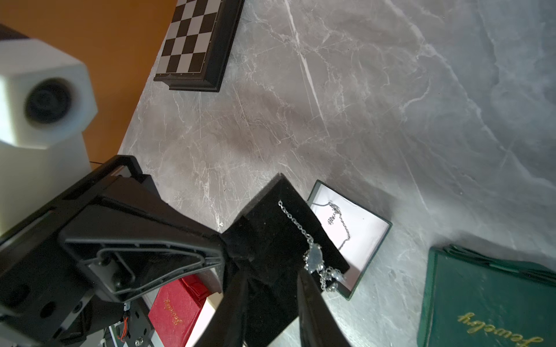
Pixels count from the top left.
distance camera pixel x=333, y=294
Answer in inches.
About 8.7in from the camera.
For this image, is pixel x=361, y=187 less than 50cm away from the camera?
yep
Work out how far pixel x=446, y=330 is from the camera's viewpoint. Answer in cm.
I'd say 16.1cm.
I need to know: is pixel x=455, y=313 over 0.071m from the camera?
yep
